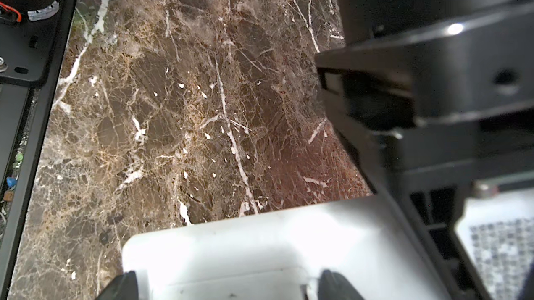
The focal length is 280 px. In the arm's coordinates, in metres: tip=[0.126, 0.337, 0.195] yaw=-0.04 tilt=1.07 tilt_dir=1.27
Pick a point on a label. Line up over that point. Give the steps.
Label: pixel (507, 259)
Going straight down, the gripper lands at: (209, 291)
Gap right in the image: about 0.072 m
Gap up in the image: about 0.006 m
Image right, in the arm's axes = (cos(yaw), sin(yaw)) = (cos(-0.04), sin(-0.04)) = (0.999, -0.040)
Image up, in the arm's axes = (-sin(yaw), cos(yaw)) = (0.040, 0.999)
Move = gap right * image right + gap up * image up = 0.072 * (0.999, -0.040) + 0.006 * (0.040, 0.999) = (0.072, 0.003) m
Target = tip + move = (0.126, 0.337) + (0.072, 0.003) = (0.198, 0.340) m
Length of the move = sqrt(0.072^2 + 0.003^2) = 0.072 m
Lined up before moving (within 0.02 m)? 0.072 >= 0.02, so no
